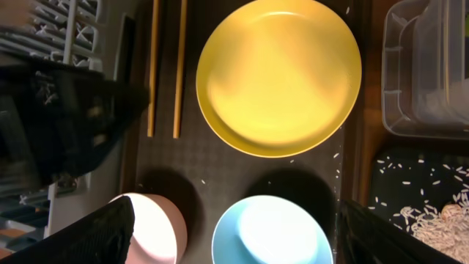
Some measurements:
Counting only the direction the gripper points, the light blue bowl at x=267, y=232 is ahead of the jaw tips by 13.1cm.
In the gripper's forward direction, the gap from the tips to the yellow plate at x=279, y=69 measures 21.8cm.
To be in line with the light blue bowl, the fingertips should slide 4.1cm right.
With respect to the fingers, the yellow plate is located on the right.
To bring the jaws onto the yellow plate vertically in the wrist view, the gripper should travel 2.0cm up.
